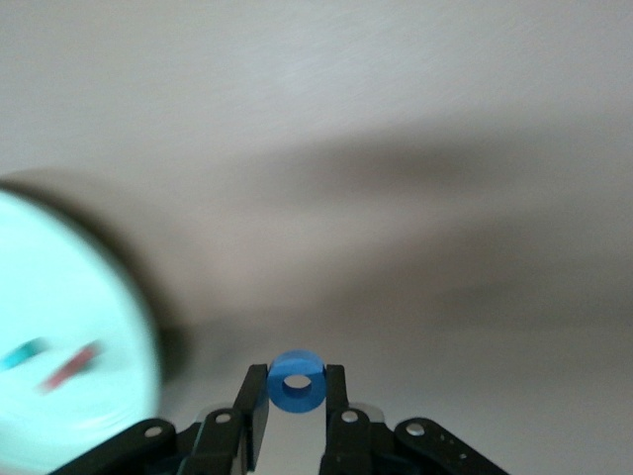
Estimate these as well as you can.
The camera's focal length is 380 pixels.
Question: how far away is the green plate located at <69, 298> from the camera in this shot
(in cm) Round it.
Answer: 23 cm.

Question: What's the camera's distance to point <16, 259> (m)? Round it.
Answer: 0.23 m.

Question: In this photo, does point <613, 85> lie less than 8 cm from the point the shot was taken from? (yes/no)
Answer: No.

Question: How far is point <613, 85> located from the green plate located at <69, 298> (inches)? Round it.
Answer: 12 in.

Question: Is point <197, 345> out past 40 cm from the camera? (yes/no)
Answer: No.

